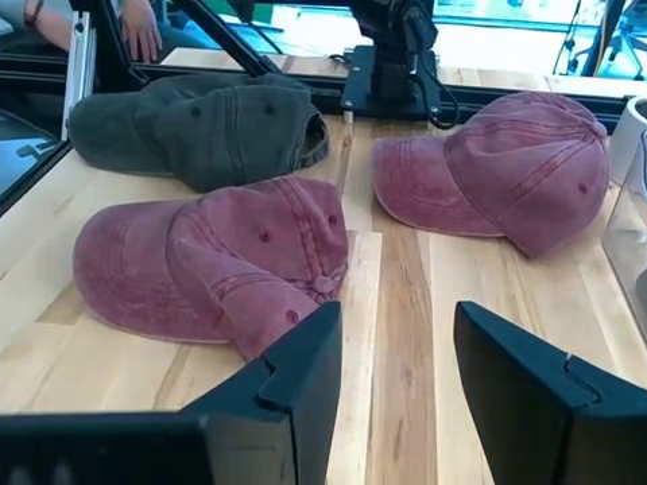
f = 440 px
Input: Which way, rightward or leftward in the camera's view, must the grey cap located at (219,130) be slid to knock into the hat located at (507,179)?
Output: Rightward
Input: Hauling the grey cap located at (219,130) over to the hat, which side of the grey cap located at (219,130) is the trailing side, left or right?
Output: Left
